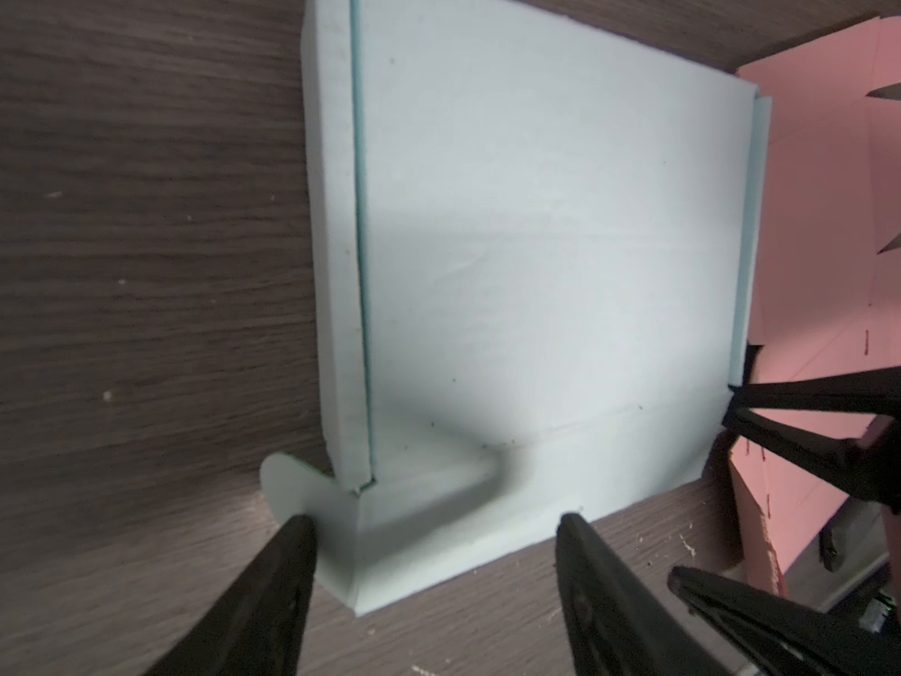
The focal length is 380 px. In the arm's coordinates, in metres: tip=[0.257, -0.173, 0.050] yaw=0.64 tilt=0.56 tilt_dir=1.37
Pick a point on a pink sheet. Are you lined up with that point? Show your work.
Pink sheet: at (851, 308)
Spot straight below the gripper: (427, 539)
Offset right in the image: about 0.354 m
Offset up in the image: about 0.040 m
Image right, in the arm's axes = (cos(yaw), sin(yaw)) = (cos(0.64), sin(0.64)) = (0.802, 0.597)
Image up, in the arm's axes = (-sin(yaw), cos(yaw)) = (-0.597, 0.802)
Move = offset right * image right + offset up * image up = 0.354 * (0.802, 0.597) + 0.040 * (-0.597, 0.802) = (0.260, 0.243) m
New position = tip + move = (0.257, -0.173) + (0.260, 0.243) = (0.517, 0.070) m
Distance to move = sqrt(0.260^2 + 0.243^2) = 0.356 m
Lined up (within 0.02 m)? 0.356 >= 0.02, so no
